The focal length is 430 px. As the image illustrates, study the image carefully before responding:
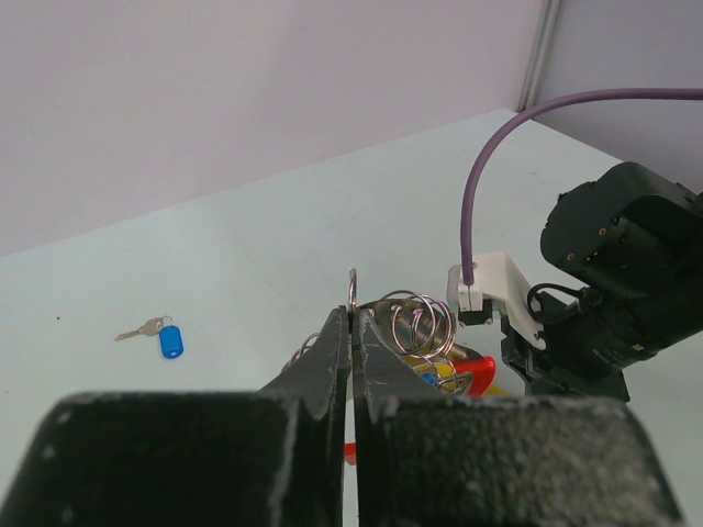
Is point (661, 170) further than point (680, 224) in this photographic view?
Yes

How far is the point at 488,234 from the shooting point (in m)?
0.621

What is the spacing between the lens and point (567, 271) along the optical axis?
25.2cm

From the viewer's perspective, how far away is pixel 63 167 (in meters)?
0.564

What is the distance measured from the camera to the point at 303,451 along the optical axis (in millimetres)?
44

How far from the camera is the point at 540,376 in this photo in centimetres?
31.7

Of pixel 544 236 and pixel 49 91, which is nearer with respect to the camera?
pixel 544 236

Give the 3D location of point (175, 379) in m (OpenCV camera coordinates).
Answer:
(-0.186, 0.116, 0.442)

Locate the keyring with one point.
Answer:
[419,320]

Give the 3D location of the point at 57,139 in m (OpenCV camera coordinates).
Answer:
(-0.381, -0.162, 0.543)

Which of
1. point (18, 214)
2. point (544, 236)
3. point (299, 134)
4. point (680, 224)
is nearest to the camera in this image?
point (680, 224)

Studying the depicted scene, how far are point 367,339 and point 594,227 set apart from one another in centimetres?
18.6

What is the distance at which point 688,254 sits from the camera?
0.241 m

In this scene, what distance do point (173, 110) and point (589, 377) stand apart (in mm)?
593

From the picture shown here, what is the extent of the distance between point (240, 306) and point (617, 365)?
1.285ft

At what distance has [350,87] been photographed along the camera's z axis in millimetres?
724

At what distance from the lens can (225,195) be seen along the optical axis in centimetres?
69.7

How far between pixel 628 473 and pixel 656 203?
0.243 metres
